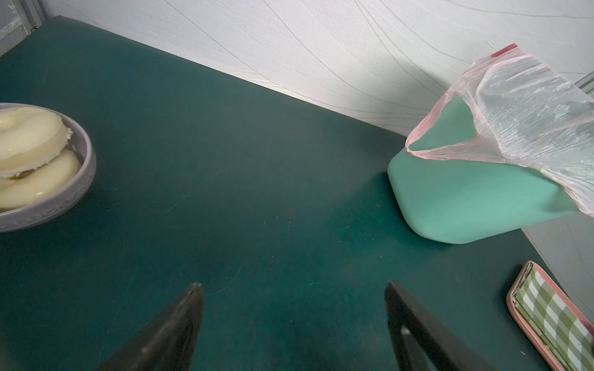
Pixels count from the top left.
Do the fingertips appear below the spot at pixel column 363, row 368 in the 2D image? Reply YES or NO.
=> NO
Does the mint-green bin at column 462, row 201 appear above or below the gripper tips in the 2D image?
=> above
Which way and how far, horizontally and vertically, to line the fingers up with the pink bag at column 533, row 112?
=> 27.6 cm to the right and 4.4 cm up
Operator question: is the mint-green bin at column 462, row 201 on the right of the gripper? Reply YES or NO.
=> YES
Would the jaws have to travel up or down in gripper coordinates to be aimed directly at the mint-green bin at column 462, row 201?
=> down
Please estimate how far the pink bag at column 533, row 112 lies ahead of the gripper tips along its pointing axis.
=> 18.2 cm
